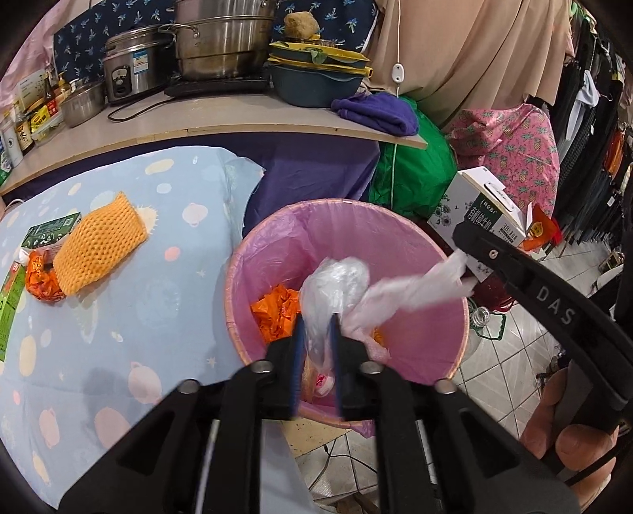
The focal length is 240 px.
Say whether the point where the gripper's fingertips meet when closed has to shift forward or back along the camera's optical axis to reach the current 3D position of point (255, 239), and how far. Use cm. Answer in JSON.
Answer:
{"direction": "forward", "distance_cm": 10.8}

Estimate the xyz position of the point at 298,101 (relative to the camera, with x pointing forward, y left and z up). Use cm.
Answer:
(45.9, 4.1, 34.4)

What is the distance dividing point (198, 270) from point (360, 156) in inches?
19.90

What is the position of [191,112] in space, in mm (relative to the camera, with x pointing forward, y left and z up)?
(407, 273, 313)

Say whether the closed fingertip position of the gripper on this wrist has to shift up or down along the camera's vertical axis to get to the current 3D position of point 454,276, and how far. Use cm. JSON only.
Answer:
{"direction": "up", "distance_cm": 2.1}

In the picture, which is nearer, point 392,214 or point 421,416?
point 421,416

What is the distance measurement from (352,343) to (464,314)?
7.34 inches

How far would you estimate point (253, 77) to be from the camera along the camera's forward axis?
482 millimetres

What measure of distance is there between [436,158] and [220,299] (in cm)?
68.6

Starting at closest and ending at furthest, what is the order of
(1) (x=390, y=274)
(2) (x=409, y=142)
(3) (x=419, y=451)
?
(3) (x=419, y=451), (1) (x=390, y=274), (2) (x=409, y=142)

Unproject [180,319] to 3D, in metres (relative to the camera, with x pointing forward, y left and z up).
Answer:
(0.197, 0.128, -0.059)

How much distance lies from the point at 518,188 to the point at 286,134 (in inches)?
36.49

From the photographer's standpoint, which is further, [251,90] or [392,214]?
[251,90]

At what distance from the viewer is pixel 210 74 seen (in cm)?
44.8

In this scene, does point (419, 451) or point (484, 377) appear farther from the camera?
point (484, 377)

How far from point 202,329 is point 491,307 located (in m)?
0.799

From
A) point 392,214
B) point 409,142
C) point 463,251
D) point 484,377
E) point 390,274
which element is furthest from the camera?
point 484,377

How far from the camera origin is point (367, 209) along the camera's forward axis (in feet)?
0.966

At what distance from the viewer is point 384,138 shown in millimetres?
441

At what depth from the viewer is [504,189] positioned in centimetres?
56.1

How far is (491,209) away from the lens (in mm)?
528

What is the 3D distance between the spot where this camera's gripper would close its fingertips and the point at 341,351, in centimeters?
4.4

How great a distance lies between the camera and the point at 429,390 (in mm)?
63

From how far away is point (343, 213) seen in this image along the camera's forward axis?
296 millimetres

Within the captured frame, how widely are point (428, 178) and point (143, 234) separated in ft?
2.188

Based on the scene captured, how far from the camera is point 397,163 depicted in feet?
2.028

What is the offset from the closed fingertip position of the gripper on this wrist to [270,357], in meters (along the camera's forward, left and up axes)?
(-0.045, 0.018, -0.003)
